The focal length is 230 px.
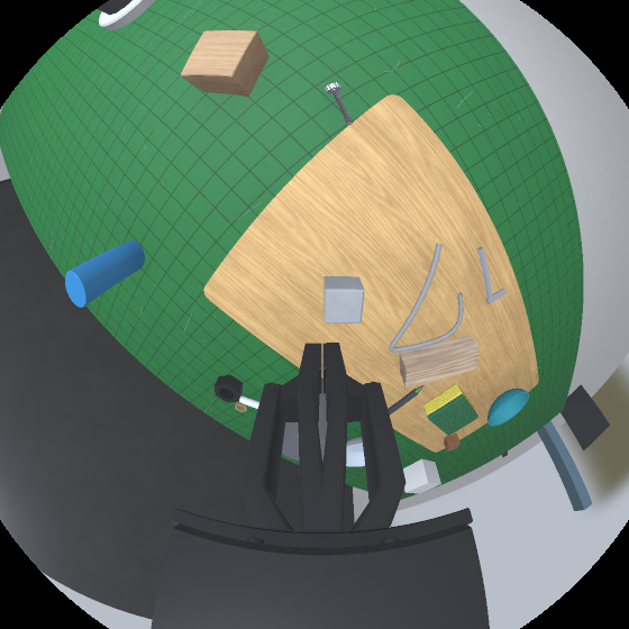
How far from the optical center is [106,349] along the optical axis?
363mm

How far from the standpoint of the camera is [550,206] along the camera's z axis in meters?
0.144

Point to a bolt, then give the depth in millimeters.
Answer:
(334, 91), 116 millimeters

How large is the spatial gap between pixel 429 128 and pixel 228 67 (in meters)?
0.157

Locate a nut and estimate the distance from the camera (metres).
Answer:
(230, 384), 0.257 metres

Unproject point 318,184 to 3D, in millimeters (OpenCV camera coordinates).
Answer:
(3, -101, 163)

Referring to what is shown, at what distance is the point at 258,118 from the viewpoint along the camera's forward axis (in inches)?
5.30

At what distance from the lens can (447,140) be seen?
0.135 metres

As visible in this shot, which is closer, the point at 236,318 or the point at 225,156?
the point at 225,156

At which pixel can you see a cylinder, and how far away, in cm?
[103, 272], 13.7 cm

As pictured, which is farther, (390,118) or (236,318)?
(236,318)

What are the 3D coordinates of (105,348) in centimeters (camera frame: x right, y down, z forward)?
(-45.7, 7.5, 36.2)

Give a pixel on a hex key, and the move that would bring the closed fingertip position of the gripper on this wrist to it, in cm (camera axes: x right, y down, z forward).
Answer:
(486,279), offset (16.8, -5.9, 5.7)

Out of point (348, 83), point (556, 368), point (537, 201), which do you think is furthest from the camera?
point (556, 368)

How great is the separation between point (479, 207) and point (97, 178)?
0.390 meters

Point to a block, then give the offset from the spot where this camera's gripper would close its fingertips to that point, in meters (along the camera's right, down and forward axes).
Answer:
(343, 300), offset (0.018, -0.034, 0.047)

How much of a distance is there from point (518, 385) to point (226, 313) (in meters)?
0.462

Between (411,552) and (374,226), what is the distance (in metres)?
0.196

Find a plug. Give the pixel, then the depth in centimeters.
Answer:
(249, 401), 28.1 centimeters

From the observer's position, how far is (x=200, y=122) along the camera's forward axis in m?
0.132

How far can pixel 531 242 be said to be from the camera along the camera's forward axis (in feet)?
0.556

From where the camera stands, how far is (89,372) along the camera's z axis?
11.95 inches

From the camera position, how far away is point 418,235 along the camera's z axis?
179mm
